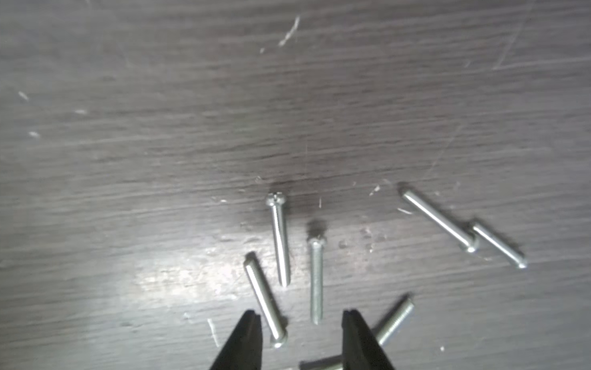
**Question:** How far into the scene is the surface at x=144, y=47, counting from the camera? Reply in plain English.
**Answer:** The camera sees the surface at x=144, y=47 at a depth of 10.3 cm.

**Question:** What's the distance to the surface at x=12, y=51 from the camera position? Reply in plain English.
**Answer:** From where the picture was taken, the surface at x=12, y=51 is about 10.3 cm away.

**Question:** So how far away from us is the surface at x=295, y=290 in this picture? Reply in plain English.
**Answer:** Along the camera's viewing axis, the surface at x=295, y=290 is 13.3 cm out.

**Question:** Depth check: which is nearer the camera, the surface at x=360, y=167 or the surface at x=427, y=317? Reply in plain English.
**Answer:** When the surface at x=360, y=167 and the surface at x=427, y=317 are compared by distance to the camera, the closer is the surface at x=360, y=167.

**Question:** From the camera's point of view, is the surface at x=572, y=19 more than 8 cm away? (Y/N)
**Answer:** Y

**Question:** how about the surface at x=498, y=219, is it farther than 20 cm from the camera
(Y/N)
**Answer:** N

